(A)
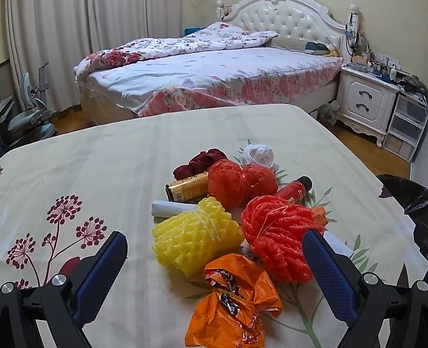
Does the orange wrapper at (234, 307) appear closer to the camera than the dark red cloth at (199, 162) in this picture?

yes

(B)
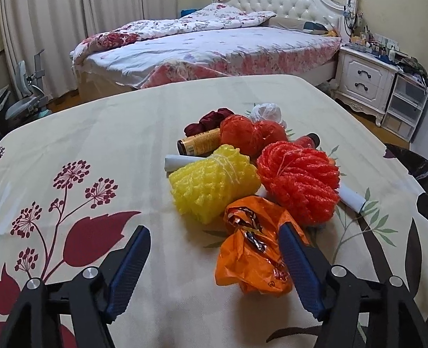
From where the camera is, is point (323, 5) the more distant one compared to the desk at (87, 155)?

yes

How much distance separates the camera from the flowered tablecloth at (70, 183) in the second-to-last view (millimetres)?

about 269 mm

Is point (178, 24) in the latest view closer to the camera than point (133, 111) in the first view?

no

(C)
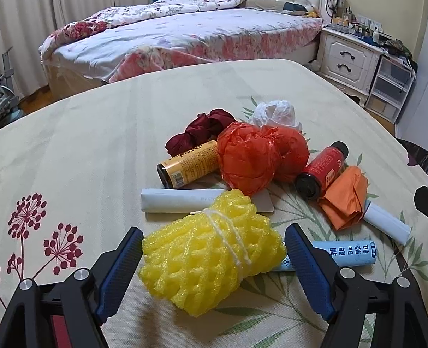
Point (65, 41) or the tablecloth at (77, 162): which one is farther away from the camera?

point (65, 41)

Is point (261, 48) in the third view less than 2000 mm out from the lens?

yes

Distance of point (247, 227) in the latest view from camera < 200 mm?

yes

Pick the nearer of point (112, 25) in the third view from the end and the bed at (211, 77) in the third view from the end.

the bed at (211, 77) in the third view from the end

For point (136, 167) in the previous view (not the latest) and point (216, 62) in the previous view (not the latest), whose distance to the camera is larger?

point (216, 62) in the previous view (not the latest)

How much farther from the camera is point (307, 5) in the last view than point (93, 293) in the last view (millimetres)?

about 1352 mm

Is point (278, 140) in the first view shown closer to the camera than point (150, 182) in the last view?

no

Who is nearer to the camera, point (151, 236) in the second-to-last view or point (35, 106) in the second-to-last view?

point (151, 236) in the second-to-last view

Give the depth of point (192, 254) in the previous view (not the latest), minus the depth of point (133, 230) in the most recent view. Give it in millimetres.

55 mm

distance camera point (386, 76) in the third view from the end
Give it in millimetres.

about 1218 mm

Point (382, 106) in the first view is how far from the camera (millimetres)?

about 1290 mm

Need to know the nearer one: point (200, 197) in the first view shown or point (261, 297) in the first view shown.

point (261, 297) in the first view shown

